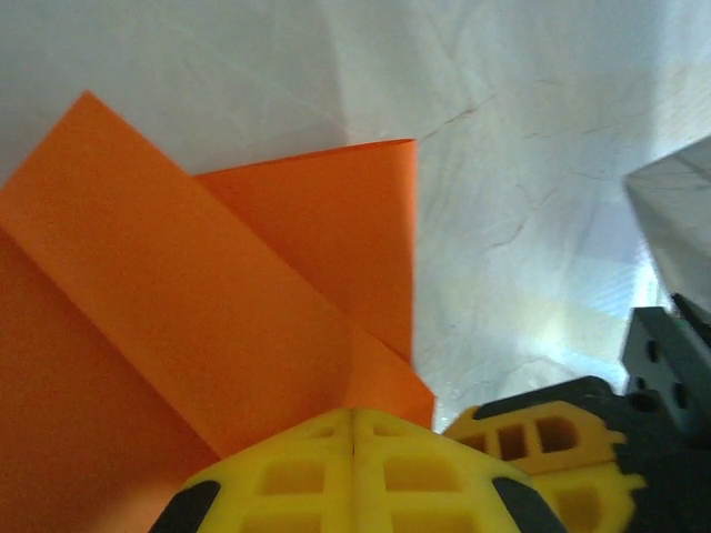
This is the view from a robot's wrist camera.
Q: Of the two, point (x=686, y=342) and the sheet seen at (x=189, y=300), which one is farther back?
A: It would be point (x=686, y=342).
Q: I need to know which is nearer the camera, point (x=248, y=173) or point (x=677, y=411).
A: Point (x=248, y=173) sits closer.
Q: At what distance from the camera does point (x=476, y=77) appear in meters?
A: Depth: 0.116 m.
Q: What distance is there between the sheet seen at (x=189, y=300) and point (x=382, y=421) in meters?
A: Best guess: 0.043 m.
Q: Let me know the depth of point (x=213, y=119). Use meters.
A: The camera is 0.068 m from point (x=213, y=119).
